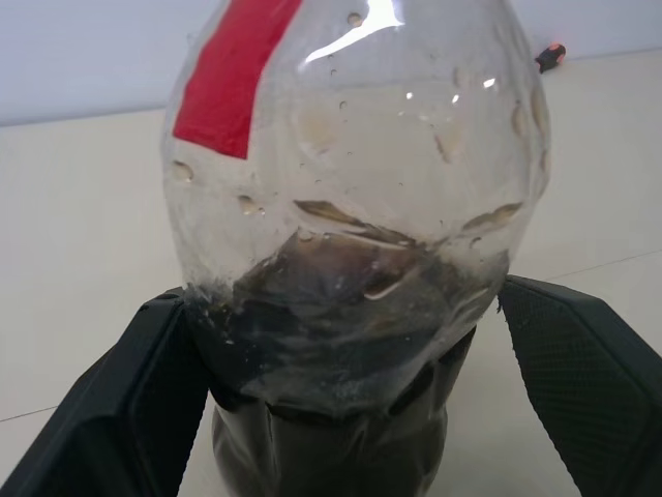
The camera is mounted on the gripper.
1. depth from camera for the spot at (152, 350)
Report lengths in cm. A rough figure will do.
I'd estimate 7 cm.
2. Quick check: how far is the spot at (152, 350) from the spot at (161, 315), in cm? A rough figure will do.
Best guess: 1 cm.
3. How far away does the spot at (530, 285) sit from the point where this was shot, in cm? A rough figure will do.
I'd say 9 cm.
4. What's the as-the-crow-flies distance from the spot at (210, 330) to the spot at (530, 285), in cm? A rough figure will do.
7 cm or so.
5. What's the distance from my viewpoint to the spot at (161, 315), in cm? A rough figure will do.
The spot at (161, 315) sits about 7 cm away.
